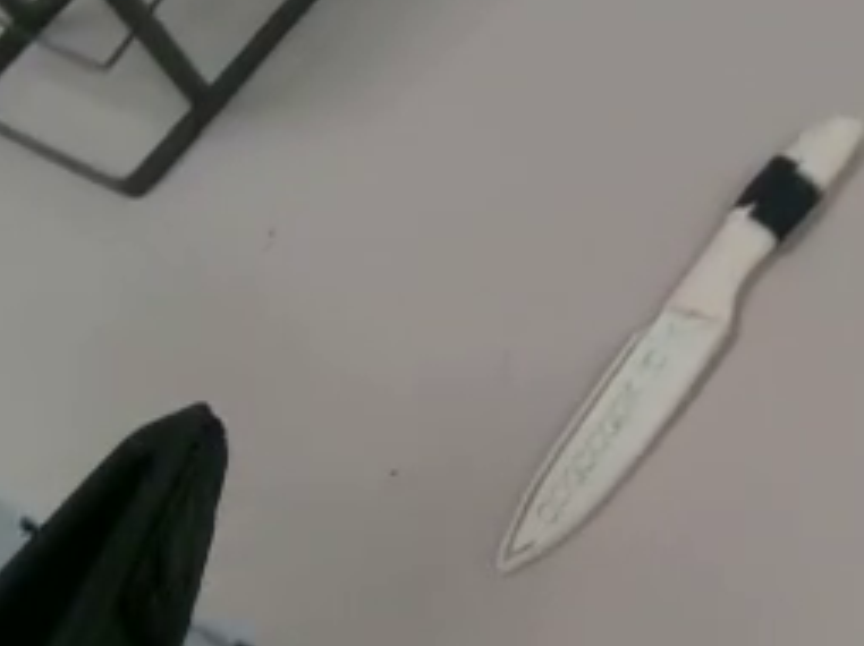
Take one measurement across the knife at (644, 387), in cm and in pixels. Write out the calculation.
Physical size ≈ 19.5 cm
Edge pixels: (505, 570), (850, 119)
Size in pixels = √((850 - 505)² + (570 - 119)²) = 568 px
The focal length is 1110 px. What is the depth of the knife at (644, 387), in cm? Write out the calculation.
Depth = focal length · physical size / size in pixels = 1110 · 19.5 / 568 = 38.1 cm
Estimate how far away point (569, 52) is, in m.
0.422
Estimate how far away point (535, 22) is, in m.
0.432
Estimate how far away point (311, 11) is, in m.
0.458
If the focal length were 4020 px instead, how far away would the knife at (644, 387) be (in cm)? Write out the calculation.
Depth = focal length · physical size / size in pixels = 4020 · 19.5 / 568 = 138.0 cm
